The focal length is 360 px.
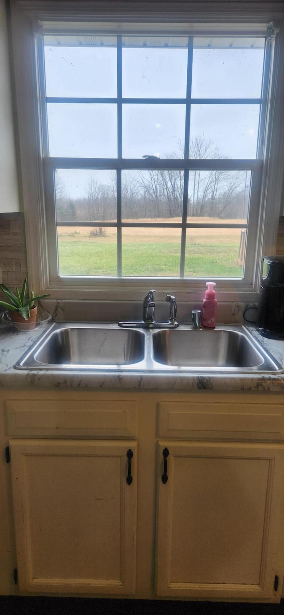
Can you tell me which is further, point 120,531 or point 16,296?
point 16,296

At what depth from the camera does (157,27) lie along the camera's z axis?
5.02 feet

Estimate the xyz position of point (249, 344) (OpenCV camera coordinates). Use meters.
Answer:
(0.44, 0.15, 1.46)

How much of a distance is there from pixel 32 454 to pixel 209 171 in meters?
1.40

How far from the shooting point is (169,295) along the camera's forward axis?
1629 millimetres

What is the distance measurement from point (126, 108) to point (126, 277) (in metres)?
0.77

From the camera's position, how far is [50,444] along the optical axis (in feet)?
3.93

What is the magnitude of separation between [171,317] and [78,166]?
83 cm

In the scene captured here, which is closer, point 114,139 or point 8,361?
point 8,361

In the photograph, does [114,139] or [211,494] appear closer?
[211,494]

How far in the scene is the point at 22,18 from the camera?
1.49 m

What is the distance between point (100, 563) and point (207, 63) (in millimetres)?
2073

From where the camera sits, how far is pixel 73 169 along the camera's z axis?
1683 millimetres

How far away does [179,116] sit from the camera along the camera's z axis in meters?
1.63

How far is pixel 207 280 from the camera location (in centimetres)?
177

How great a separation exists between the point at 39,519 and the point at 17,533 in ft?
0.31

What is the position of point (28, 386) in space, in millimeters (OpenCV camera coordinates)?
(-366, 256, 1156)

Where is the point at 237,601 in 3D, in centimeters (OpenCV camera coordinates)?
(36, 110, 134)

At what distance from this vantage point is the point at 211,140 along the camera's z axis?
1.64 metres

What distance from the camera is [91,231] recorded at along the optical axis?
1.75 metres

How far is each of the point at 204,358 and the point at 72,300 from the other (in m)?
0.68
